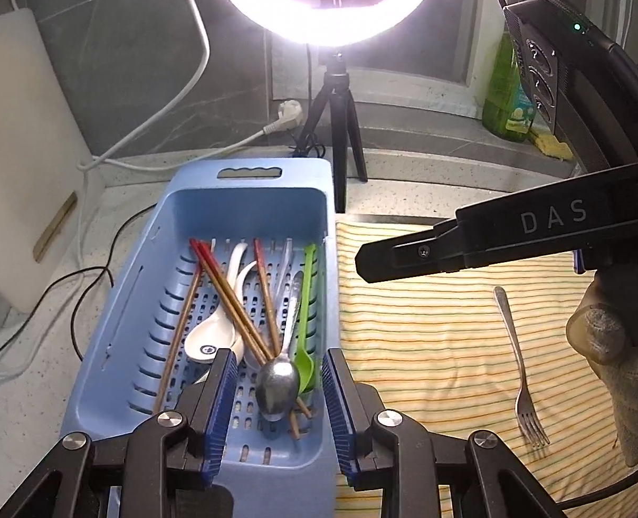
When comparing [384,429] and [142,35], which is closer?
[384,429]

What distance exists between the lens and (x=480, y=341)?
0.895ft

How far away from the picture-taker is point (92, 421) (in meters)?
0.161

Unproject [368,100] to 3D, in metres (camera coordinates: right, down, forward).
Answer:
(0.095, -0.285, 0.536)

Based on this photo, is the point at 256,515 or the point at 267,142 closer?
the point at 256,515

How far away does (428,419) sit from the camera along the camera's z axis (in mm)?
218

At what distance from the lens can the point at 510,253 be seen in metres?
0.082

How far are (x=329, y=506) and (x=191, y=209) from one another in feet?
1.027

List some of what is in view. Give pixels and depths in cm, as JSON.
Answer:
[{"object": "metal spoon", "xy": [281, 390], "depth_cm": 23.0}, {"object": "metal fork", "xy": [521, 372], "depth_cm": 24.6}, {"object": "green bottle", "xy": [507, 97], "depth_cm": 45.3}, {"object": "tripod", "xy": [328, 97], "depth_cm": 37.0}, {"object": "blue slotted basket", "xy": [138, 324], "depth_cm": 25.0}, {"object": "striped cloth", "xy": [434, 335], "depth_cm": 27.5}]

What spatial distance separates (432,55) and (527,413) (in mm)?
582

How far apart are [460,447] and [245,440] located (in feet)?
0.661

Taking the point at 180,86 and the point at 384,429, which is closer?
the point at 384,429

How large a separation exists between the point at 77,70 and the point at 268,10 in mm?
311

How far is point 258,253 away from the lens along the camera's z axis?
1.128 ft

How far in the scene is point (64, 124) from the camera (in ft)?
1.121

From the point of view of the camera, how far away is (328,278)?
0.244 metres

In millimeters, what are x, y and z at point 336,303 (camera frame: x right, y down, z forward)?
(13, 31, 229)

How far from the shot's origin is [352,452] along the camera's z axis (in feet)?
0.238
